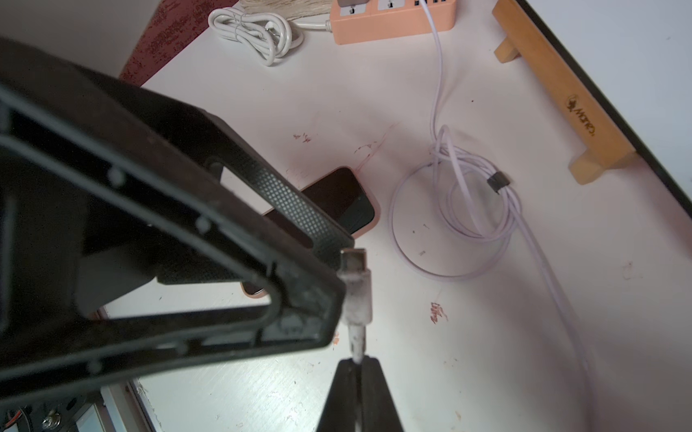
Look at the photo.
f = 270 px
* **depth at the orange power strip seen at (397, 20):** 0.35 metres.
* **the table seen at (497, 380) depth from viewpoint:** 0.20 metres.
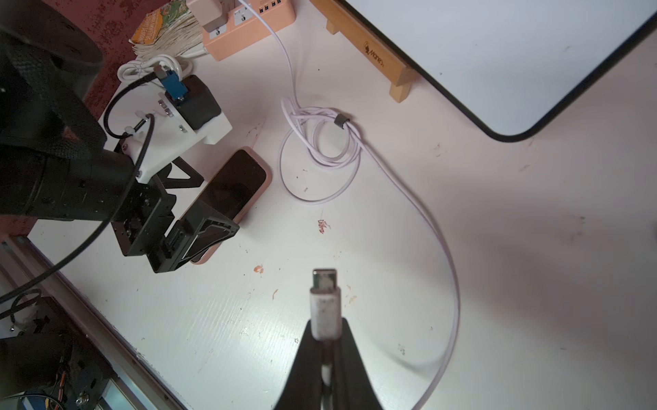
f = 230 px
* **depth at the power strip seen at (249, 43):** 0.40 metres.
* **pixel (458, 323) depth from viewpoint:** 0.21 metres.
